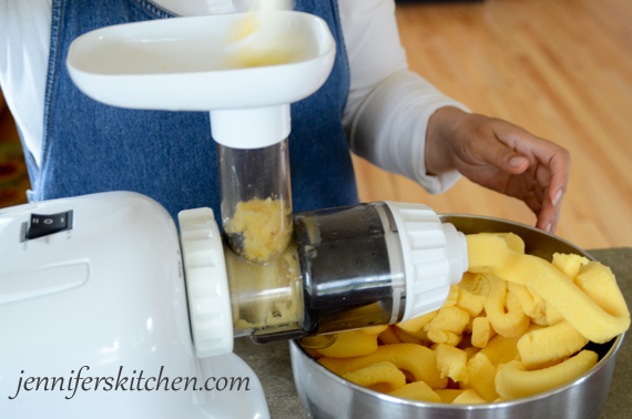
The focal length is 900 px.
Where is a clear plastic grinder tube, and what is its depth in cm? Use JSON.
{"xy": [256, 201], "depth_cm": 61.8}
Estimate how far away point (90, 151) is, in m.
0.911
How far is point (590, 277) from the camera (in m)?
0.705
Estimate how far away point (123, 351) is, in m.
0.558
